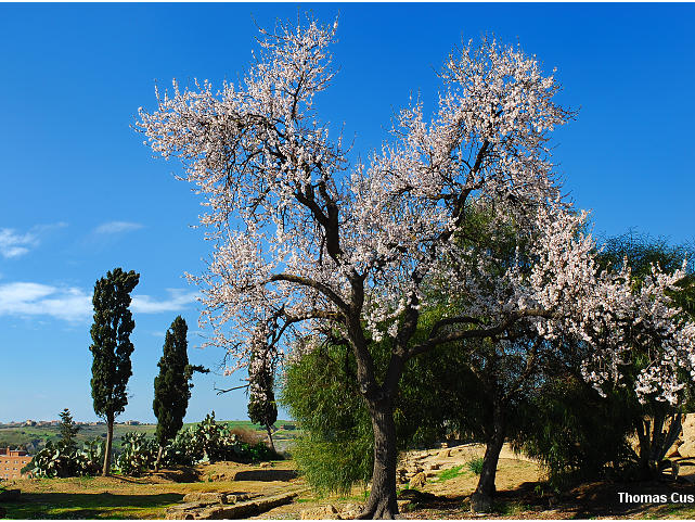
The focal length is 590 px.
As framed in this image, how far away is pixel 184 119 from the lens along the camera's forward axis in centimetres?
1402

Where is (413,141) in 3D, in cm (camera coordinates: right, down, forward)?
(170, -307, 1527)

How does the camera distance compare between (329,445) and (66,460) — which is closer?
(329,445)

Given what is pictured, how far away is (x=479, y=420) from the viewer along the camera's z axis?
15733 mm

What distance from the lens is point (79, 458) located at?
2801cm

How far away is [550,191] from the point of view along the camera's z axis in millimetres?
14893

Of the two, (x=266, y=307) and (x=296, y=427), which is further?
(x=296, y=427)

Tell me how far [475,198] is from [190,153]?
301 inches

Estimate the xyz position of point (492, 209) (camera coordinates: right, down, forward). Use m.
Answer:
(3.87, -1.36, 15.80)

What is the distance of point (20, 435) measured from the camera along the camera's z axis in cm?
5955

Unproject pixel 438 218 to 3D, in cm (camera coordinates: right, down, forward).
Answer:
(215, -100, 1403)

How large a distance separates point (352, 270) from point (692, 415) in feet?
47.2

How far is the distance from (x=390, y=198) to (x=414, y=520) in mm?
7377

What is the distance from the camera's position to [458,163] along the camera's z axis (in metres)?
14.7

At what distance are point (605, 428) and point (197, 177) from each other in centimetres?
1170

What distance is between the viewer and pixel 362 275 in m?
13.7

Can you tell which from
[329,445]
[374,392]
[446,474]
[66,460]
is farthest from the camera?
[66,460]

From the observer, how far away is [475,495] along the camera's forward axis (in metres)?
14.6

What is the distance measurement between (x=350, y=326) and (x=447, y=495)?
21.6ft

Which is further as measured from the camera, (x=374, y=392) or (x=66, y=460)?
(x=66, y=460)

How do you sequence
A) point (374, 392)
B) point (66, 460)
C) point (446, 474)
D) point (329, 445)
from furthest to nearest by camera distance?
point (66, 460) > point (446, 474) > point (329, 445) > point (374, 392)

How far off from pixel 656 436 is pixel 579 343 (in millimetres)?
3910

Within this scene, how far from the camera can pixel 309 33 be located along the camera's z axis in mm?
14191
